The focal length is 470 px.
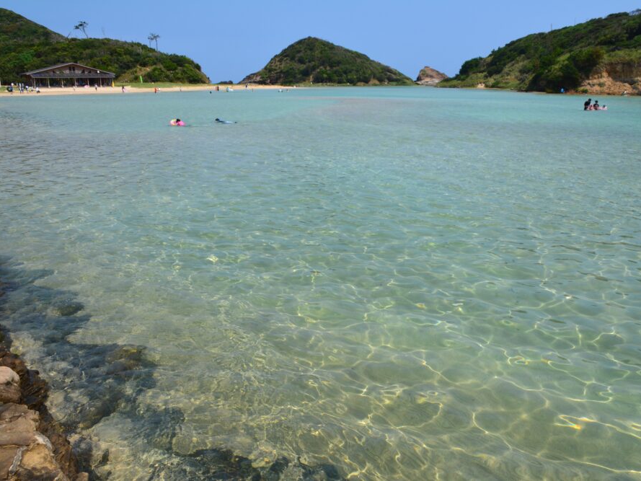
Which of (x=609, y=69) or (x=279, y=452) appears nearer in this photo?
(x=279, y=452)

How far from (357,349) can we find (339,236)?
4187 mm

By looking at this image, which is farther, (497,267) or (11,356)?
(497,267)

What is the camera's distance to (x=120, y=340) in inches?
234

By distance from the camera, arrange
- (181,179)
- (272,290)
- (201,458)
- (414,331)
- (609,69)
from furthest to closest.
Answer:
1. (609,69)
2. (181,179)
3. (272,290)
4. (414,331)
5. (201,458)

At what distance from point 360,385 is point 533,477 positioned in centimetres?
186

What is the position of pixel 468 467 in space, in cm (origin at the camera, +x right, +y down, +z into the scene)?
(126, 194, 400)

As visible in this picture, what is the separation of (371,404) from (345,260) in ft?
12.8

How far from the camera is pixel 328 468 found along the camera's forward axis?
3980mm

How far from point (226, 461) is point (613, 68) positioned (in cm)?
9343

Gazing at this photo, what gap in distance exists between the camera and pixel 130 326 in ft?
20.6

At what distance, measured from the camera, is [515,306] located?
6.67 m

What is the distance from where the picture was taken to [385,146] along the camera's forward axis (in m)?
21.9

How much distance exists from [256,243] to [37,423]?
5.87m

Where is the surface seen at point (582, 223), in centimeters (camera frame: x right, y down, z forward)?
(572, -36, 1012)

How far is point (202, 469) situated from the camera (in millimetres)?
3911

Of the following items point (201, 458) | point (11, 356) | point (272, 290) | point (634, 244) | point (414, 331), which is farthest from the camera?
point (634, 244)

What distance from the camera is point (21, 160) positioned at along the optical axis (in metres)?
18.5

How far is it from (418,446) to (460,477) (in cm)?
46

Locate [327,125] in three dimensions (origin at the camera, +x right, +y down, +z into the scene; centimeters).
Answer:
(50, -779, 3213)

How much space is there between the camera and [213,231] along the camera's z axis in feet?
33.4

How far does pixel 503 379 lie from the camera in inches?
203

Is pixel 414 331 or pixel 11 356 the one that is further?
pixel 414 331
